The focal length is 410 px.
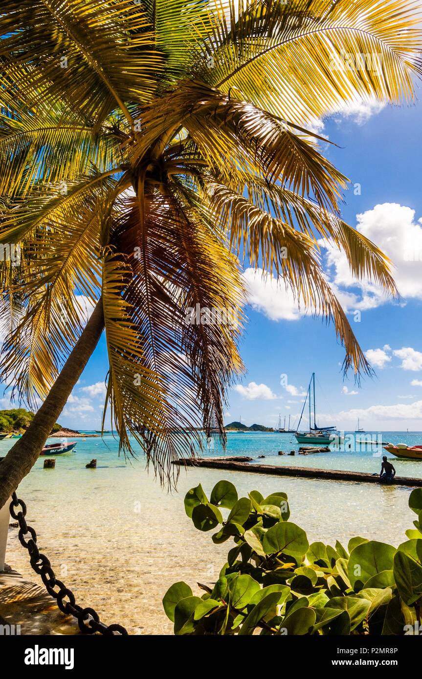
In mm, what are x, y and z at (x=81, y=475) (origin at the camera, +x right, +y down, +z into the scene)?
(-7999, 8376, 25406)

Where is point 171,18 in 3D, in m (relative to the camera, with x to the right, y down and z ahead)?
(-0.40, -3.24, 4.16)

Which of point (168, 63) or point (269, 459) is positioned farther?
point (269, 459)

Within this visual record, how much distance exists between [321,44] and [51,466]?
2995cm

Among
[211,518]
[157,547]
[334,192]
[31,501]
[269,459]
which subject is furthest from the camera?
[269,459]

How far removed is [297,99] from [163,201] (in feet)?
5.65

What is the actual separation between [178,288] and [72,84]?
7.55 ft

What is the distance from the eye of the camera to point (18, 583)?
4098mm

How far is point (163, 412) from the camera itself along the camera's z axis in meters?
3.63

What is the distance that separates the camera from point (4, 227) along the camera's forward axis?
430 centimetres

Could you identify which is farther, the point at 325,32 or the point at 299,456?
the point at 299,456

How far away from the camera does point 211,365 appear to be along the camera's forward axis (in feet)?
15.5

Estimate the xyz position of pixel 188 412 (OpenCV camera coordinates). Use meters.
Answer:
(-0.21, 0.71, 4.02)

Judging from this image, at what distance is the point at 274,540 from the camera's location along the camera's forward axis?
94 centimetres

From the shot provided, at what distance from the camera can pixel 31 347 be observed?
16.2 ft

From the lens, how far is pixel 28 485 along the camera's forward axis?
20062 mm

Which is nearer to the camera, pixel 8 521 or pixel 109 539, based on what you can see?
pixel 8 521

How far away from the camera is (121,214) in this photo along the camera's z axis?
4.78 metres

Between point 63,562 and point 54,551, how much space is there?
0.86 m

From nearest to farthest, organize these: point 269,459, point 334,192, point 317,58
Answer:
point 334,192 → point 317,58 → point 269,459

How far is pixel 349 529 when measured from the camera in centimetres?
1136

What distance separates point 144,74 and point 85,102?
2.44ft

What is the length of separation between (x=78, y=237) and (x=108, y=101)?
125 cm
